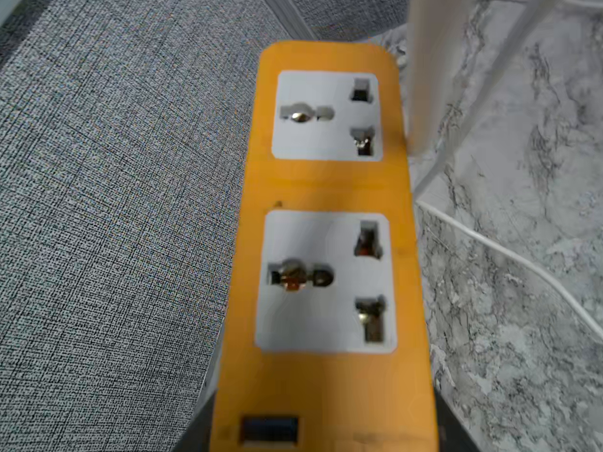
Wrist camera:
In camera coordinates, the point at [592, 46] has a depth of 41 cm.
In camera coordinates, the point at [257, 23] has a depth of 71 cm.
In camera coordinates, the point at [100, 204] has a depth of 52 cm.
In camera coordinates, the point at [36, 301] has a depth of 47 cm.
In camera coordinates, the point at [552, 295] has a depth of 34 cm.
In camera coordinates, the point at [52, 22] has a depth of 45 cm.
